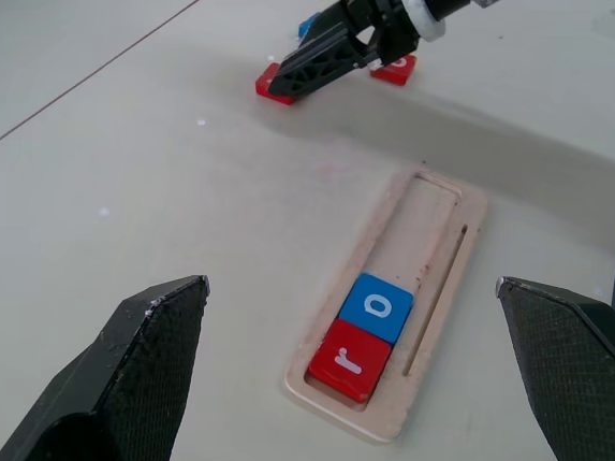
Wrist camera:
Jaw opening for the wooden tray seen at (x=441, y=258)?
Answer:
6.0 cm
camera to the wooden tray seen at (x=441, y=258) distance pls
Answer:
24.5 cm
